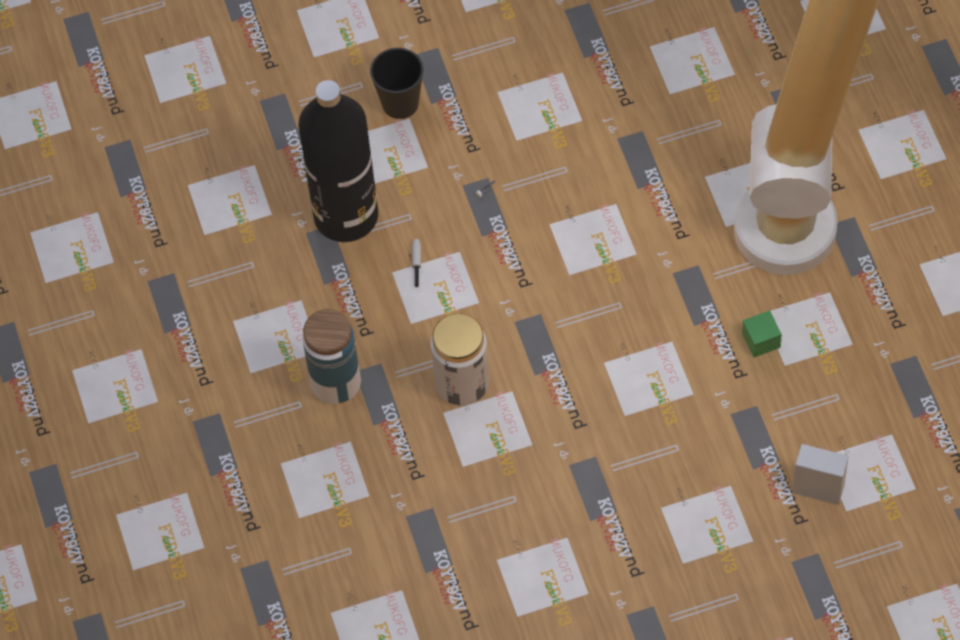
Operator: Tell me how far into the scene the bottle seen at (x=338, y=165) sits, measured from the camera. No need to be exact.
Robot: 4.2 meters
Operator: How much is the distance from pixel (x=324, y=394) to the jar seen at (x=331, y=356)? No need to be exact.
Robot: 0.1 meters
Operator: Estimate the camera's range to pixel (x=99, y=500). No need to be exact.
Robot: 4.2 meters
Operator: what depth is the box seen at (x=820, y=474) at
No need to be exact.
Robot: 4.1 meters
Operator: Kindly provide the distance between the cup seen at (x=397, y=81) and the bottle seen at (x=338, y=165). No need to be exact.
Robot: 0.3 meters
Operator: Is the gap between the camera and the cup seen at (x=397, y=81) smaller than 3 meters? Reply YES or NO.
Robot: NO
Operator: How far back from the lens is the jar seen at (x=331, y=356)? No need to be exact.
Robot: 4.2 meters
